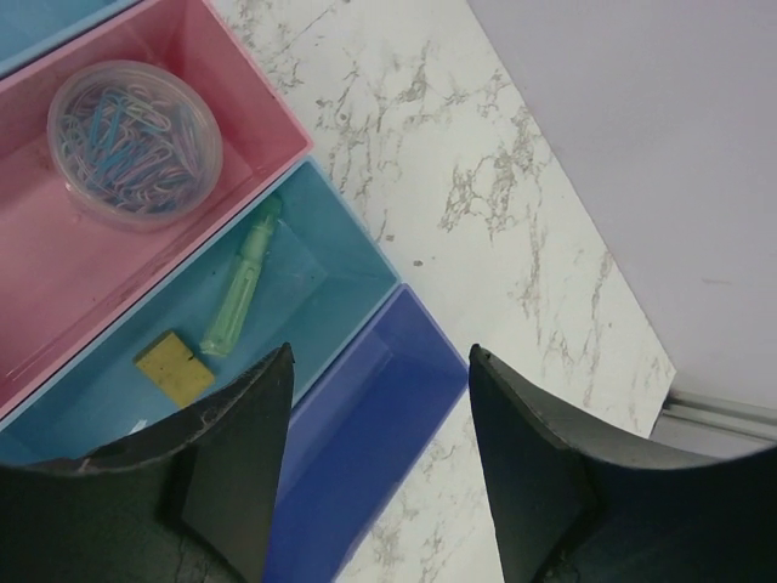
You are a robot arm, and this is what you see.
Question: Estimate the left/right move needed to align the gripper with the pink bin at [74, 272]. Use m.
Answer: Close to 0.137 m to the left.

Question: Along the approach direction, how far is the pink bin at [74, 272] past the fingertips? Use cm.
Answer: Roughly 6.3 cm ahead of the tips.

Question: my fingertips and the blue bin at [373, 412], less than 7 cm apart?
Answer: no

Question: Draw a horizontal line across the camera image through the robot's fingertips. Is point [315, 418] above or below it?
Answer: In the camera image, point [315, 418] is below the robot's fingertips.

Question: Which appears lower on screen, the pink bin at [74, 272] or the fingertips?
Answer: In the picture, the fingertips appear lower than the pink bin at [74, 272].

